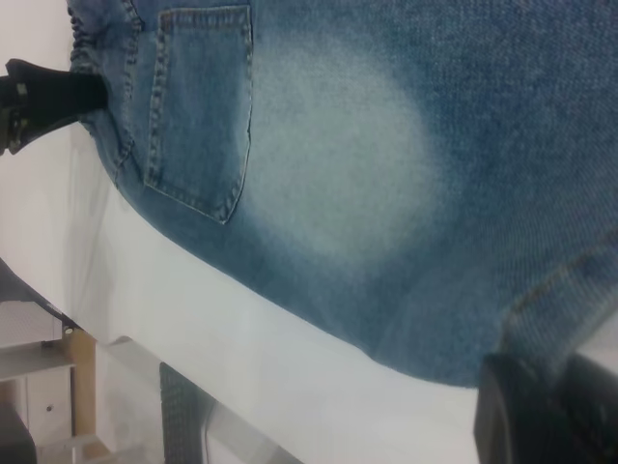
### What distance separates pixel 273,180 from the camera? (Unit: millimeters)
277 millimeters

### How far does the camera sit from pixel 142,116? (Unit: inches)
16.0 inches

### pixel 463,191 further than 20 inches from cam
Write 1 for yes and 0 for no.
0

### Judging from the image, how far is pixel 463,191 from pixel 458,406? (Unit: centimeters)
9.5 centimeters

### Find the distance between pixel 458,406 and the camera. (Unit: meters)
0.240 meters

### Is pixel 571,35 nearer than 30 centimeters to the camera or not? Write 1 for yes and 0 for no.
1

